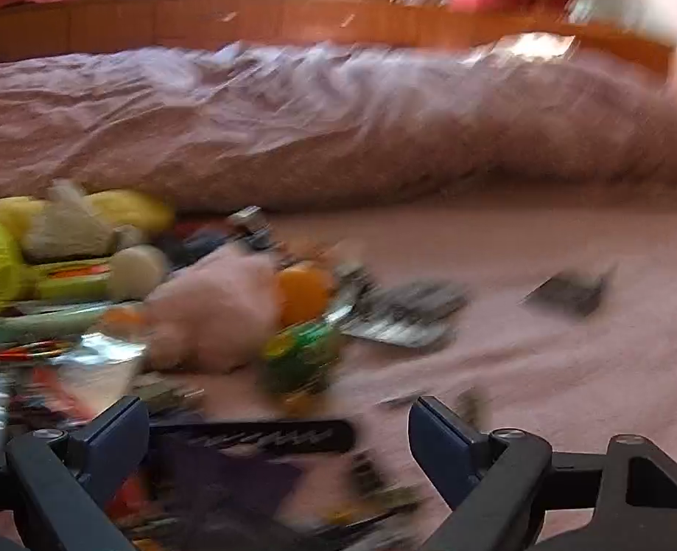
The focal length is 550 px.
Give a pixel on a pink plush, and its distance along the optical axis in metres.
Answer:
(218,316), 0.307 metres

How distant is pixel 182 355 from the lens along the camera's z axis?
0.297 metres

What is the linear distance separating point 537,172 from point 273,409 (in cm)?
46.3

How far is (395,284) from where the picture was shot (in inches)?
16.07

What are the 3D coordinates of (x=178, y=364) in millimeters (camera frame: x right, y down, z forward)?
(-90, 51, 301)

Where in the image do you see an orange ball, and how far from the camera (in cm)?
(303,290), 35.5 cm

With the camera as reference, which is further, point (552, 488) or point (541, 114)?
point (541, 114)

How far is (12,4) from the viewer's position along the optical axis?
2005 mm

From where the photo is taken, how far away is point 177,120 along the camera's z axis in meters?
0.539

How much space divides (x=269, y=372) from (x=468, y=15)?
7.829ft

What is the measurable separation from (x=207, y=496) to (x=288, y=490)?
0.115 feet

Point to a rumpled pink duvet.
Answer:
[240,124]

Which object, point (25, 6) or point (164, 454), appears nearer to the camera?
point (164, 454)

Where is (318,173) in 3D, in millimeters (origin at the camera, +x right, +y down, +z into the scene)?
(-19, -98, 526)

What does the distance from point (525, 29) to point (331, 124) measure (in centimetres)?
198.5

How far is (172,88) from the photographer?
1.988 feet

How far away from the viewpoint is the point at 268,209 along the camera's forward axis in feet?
1.718

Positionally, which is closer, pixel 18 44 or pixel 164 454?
pixel 164 454

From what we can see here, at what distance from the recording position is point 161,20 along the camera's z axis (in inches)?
83.63

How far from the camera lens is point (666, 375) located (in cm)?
29.9
